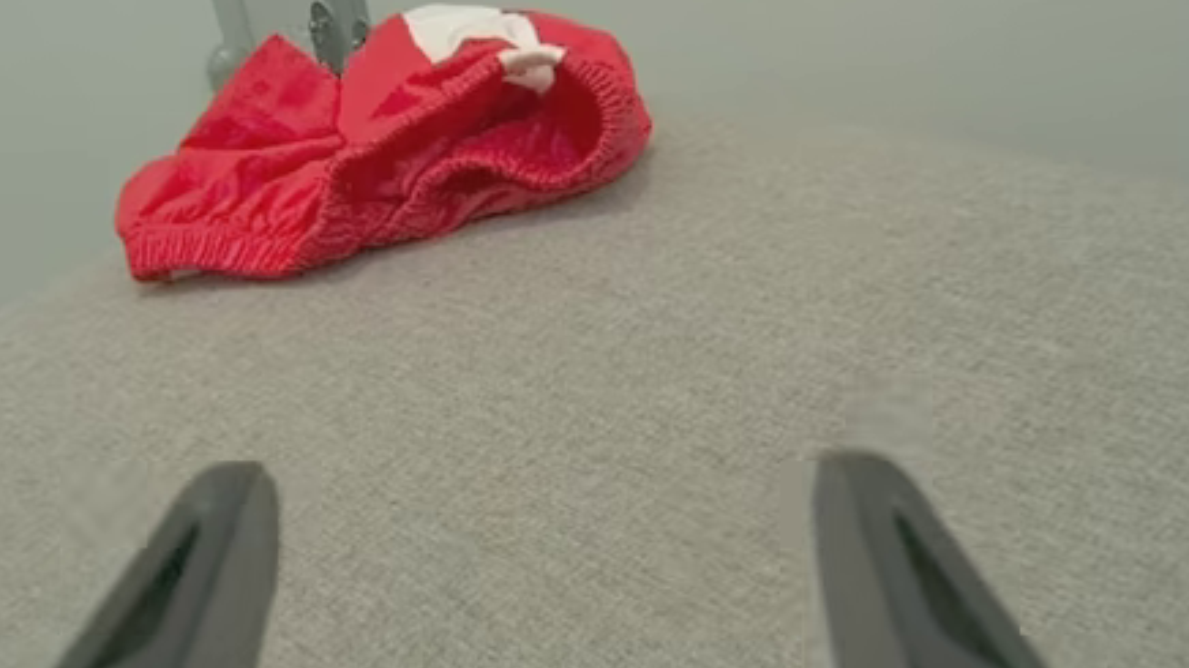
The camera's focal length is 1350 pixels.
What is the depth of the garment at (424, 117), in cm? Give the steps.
True size ≈ 18.8 cm
Opposite edges: (121, 199), (627, 64)
Size in the image = √((627 − 121)² + (199 − 64)²) = 524 px
Depth = focal length × true size / size in the image = 1350 × 18.8 / 524 = 48.4 cm
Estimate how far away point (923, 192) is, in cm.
42.8
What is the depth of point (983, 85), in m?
0.764
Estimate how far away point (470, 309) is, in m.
0.402
